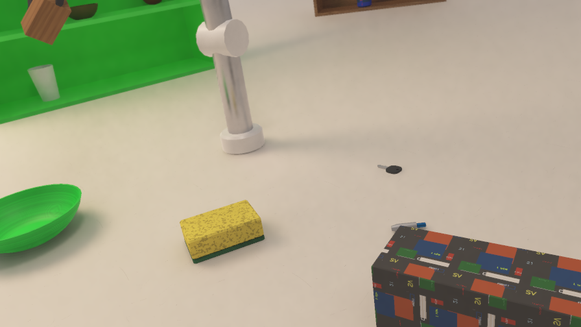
Q1. In this picture, how far from the camera is pixel <554, 300>?
A1. 0.319 metres

Q2. Looking at this photo, is the sponge at <222, 231> or pixel <458, 241> farther from where the picture was taken?
A2. The sponge at <222, 231>

Q3. Tell me which of the plug at <409, 224> and the key at <391, 169> is more distant from the lens.
A3. The key

Q4. Which is closer to where the photo was taken from, pixel <417, 318> or the bowl at <35, 215>?
A4. Pixel <417, 318>

Q5. Is pixel <447, 228> nearer the camera than pixel <397, 81>, or is it the reverse?
A5. Pixel <447, 228>

Q6. Pixel <383, 260> closer than 0.9 metres to the lens?
A6. Yes

